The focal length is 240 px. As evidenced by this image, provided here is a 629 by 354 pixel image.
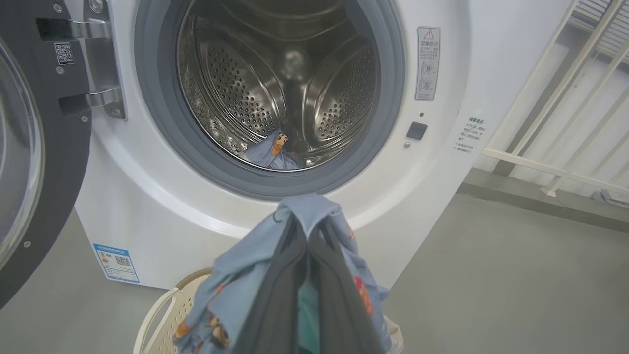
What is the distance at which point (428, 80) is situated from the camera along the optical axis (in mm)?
295

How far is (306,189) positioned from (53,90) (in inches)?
12.23

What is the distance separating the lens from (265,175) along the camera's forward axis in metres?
0.411

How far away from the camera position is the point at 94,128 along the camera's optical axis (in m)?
0.310

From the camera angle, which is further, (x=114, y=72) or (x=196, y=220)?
(x=196, y=220)

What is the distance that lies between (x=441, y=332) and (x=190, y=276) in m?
0.560

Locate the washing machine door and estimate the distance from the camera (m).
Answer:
(64,147), 0.249 m

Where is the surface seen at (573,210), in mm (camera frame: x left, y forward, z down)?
(-1345, 1169, 209)

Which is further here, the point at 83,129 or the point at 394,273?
the point at 394,273

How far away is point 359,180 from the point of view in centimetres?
37.0

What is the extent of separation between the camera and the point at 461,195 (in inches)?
44.39

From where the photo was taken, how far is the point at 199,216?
397mm

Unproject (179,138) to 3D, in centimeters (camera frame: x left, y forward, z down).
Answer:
(18.5, 33.5, -4.4)

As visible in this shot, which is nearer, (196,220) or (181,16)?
(181,16)

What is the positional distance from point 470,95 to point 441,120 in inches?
1.72

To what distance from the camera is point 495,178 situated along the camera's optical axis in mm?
1305

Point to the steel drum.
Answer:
(245, 89)

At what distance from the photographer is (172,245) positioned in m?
0.416

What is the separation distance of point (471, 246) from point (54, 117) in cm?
106.9
